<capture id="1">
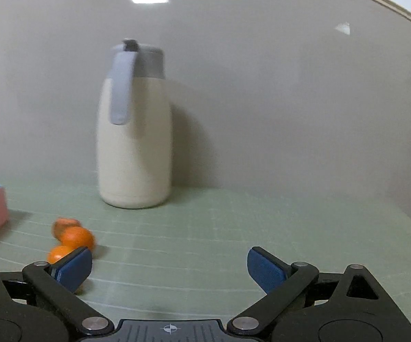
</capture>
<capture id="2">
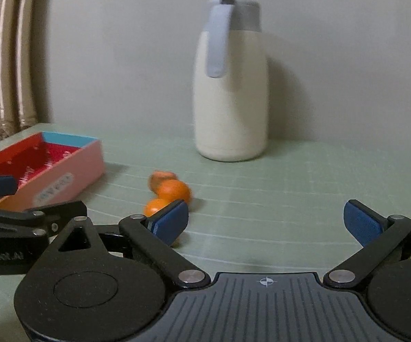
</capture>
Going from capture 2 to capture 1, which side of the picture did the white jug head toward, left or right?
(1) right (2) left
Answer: 2
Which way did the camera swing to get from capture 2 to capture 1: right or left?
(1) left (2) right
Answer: 2
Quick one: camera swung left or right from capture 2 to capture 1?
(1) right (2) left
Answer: 1
